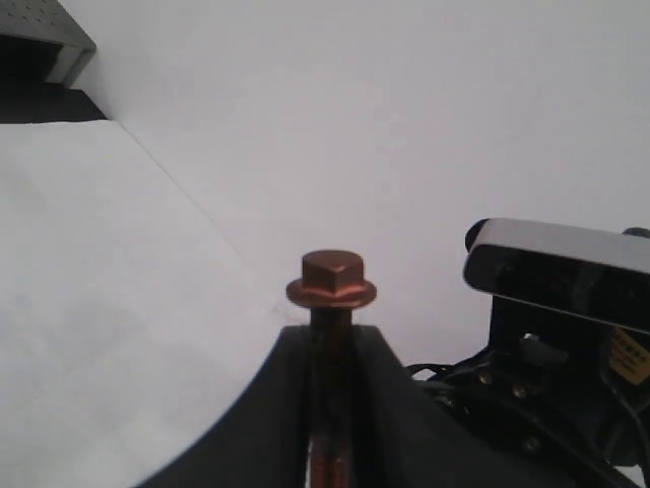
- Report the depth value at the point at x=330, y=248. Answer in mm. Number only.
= 706
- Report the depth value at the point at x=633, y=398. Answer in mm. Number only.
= 198
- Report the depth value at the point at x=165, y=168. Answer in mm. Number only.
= 765
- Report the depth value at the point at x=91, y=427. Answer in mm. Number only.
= 443
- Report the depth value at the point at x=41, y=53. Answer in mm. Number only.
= 693
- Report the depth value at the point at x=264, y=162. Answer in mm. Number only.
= 704
